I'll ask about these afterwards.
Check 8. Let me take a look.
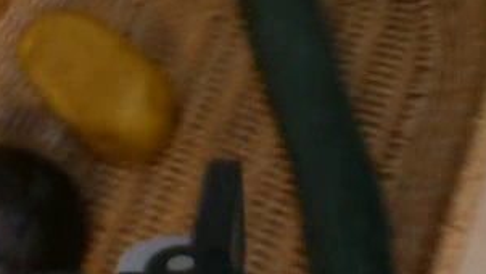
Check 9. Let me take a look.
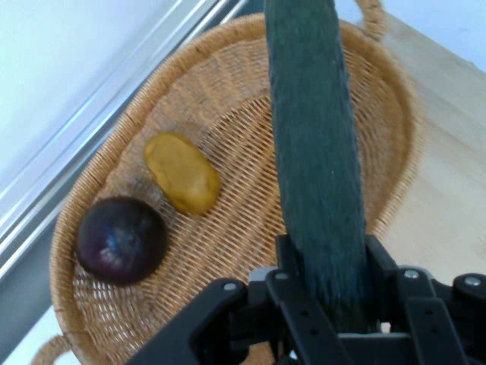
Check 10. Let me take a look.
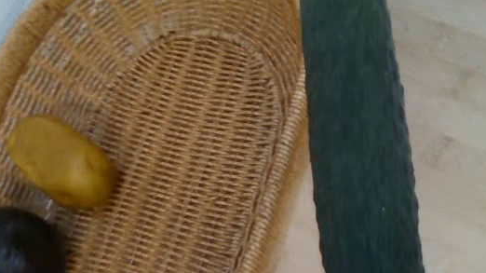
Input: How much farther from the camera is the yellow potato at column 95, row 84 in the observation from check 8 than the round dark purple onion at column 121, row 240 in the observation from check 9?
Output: 63 mm
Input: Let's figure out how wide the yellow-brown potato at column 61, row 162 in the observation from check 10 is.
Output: 49 mm
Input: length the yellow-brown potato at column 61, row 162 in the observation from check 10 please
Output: 88 mm
